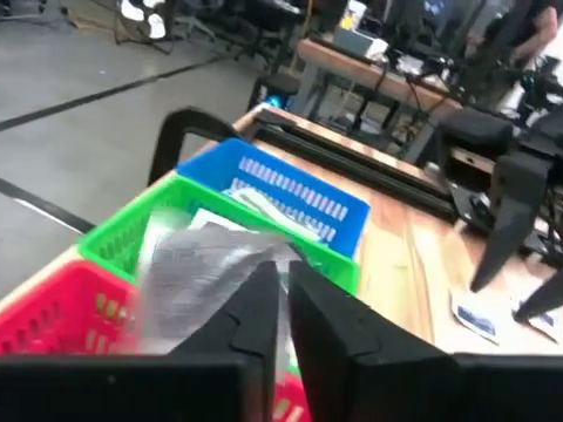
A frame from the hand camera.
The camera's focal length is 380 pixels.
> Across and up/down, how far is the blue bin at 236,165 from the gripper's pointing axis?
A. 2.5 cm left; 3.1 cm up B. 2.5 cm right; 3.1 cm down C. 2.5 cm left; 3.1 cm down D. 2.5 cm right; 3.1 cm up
C
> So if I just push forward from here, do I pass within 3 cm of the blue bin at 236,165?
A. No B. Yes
A
